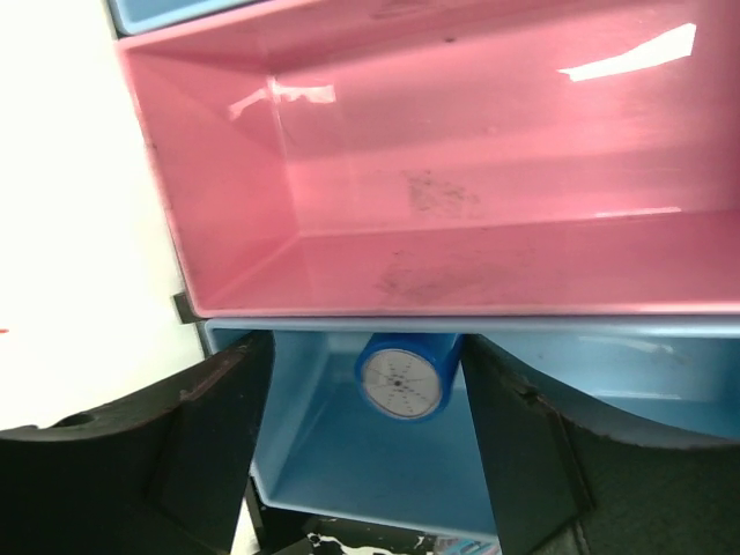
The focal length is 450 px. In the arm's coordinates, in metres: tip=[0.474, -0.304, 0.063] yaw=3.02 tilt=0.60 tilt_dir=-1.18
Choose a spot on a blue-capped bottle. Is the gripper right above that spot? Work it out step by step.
Blue-capped bottle: at (405, 376)
Spot straight below the gripper: (399, 295)
Gap right in the picture ~ 0.019 m
Gap up in the picture ~ 0.005 m (measured in the arm's xy plane; from this camera angle, the point appears below the landing spot)
Picture right, in the arm's axes = (cos(yaw), sin(yaw)) = (cos(3.02), sin(3.02)) = (-0.993, 0.121)
Picture up, in the arm's axes = (-sin(yaw), cos(yaw)) = (-0.121, -0.993)
Move = gap right * picture right + gap up * picture up = 0.019 * (-0.993, 0.121) + 0.005 * (-0.121, -0.993) = (-0.019, -0.003) m
New position = tip + move = (0.474, -0.304) + (-0.019, -0.003) = (0.455, -0.307) m
Length of the move = sqrt((-0.019)**2 + (-0.003)**2) = 0.019 m
Lined up (within 0.02 m)? 0.019 < 0.02, so yes
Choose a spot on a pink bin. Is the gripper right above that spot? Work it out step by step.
Pink bin: at (464, 254)
Spot straight below the gripper: (399, 295)
Gap right in the picture ~ 0.029 m
Gap up in the picture ~ 0.030 m
Picture right, in the arm's axes = (cos(yaw), sin(yaw)) = (cos(3.02), sin(3.02)) = (-0.993, 0.121)
Picture up, in the arm's axes = (-sin(yaw), cos(yaw)) = (-0.121, -0.993)
Move = gap right * picture right + gap up * picture up = 0.029 * (-0.993, 0.121) + 0.030 * (-0.121, -0.993) = (-0.032, -0.026) m
New position = tip + move = (0.474, -0.304) + (-0.032, -0.026) = (0.442, -0.330) m
Length of the move = sqrt((-0.032)**2 + (-0.026)**2) = 0.041 m
Lined up (within 0.02 m)? 0.041 >= 0.02, so no
